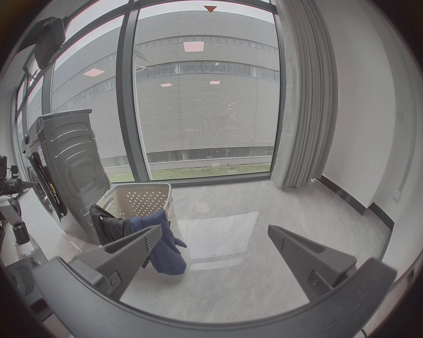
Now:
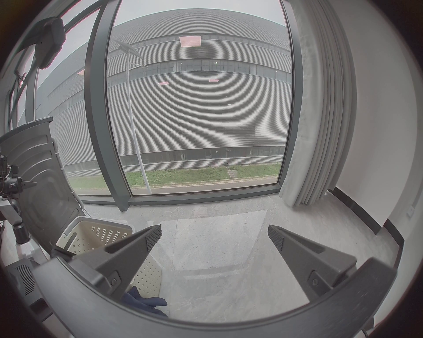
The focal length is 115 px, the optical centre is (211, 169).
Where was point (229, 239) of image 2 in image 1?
[230, 208]
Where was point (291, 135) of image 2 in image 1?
[279, 131]
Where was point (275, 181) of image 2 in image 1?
[268, 170]
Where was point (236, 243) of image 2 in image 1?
[236, 210]
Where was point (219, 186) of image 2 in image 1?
[221, 172]
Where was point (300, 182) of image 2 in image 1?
[285, 167]
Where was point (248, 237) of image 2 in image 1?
[245, 207]
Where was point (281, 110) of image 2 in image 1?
[270, 112]
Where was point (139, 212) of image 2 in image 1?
hidden
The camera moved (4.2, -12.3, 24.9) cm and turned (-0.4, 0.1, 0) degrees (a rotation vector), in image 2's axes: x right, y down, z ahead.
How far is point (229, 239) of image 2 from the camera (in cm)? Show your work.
Same point in image 1: (230, 208)
Lens distortion: too large to triangulate
Estimated depth ≈ 62.7 cm
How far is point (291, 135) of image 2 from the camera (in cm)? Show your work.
Same point in image 1: (279, 131)
Lens distortion: too large to triangulate
Estimated depth ≈ 83.2 cm
